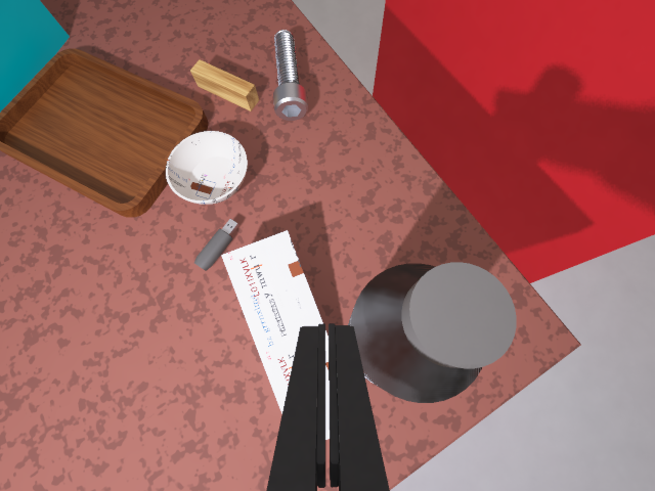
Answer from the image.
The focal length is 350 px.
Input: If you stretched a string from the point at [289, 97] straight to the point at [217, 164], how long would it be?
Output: 8.7 centimetres.
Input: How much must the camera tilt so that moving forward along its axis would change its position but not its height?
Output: 72 degrees.
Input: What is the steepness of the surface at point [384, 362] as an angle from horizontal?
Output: 65 degrees.
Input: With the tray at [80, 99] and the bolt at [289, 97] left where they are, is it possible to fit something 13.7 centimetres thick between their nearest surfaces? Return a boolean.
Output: False
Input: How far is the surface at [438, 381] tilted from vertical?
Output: 25 degrees.
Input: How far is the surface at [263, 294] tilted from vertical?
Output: 73 degrees.
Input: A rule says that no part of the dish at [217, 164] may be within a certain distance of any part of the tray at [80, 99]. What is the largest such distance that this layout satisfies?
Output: 0.8 centimetres.
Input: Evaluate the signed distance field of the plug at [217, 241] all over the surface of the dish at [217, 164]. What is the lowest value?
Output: 1.6 centimetres.
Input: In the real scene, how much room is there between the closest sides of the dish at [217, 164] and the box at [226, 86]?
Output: 4.6 centimetres.
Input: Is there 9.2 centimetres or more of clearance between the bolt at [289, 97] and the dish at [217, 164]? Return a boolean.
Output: False
